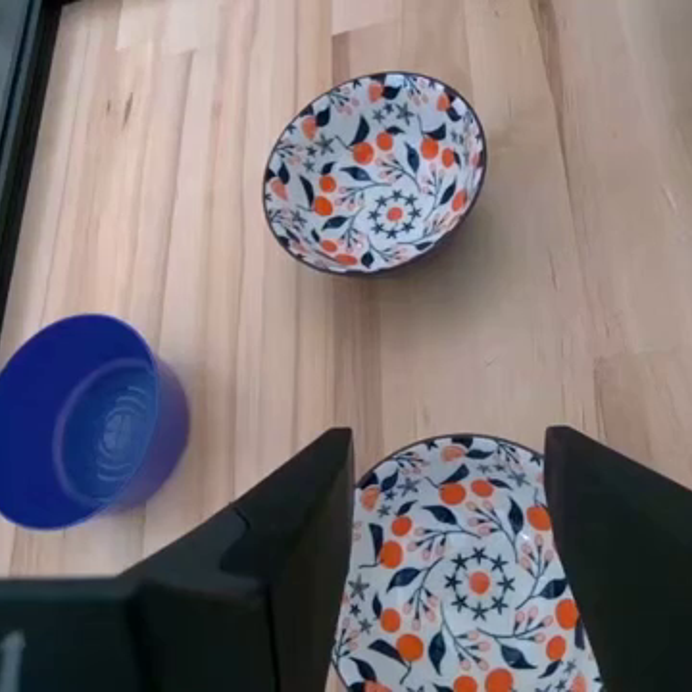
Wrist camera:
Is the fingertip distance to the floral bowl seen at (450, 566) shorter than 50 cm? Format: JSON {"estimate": true}
